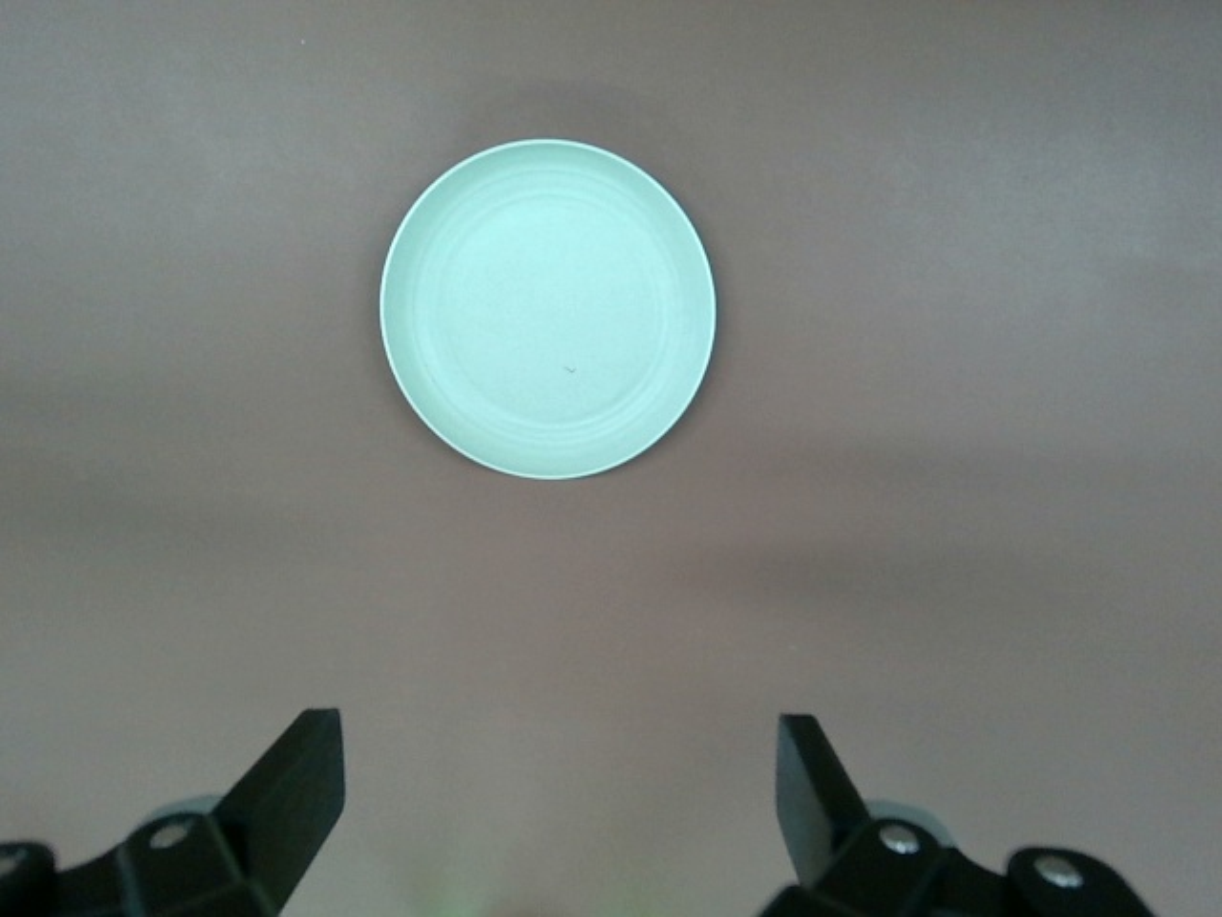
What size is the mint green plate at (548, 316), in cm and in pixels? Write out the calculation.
Actual size: about 22.7 cm
Edge pixels: (472, 157), (624, 461)
Size in the image = sqrt((624 - 472)^2 + (461 - 157)^2) = 340 px
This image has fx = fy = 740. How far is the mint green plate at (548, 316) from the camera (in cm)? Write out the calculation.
Distance = focal length * actual size / size in the image = 740 * 22.7 / 340 = 49.4 cm
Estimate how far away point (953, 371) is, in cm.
53.9
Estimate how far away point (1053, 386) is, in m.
0.54
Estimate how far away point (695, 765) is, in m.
0.61
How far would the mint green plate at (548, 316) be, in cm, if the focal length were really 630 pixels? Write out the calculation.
Distance = focal length * actual size / size in the image = 630 * 22.7 / 340 = 42.1 cm
